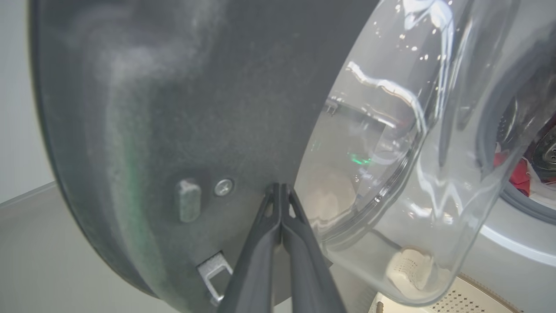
So how far away from us is pixel 482,271 in this picture?
A: 216 mm B: 427 mm
Answer: B
Can you see whether pixel 504,268 or pixel 77,296 is farther from the camera?
A: pixel 77,296 B: pixel 504,268
Answer: A
How distant is pixel 77,296 from pixel 487,294?
A: 869 mm B: 406 mm
Answer: A
What distance is pixel 478,241 from the camera at?
A: 405 mm B: 264 mm
Answer: A
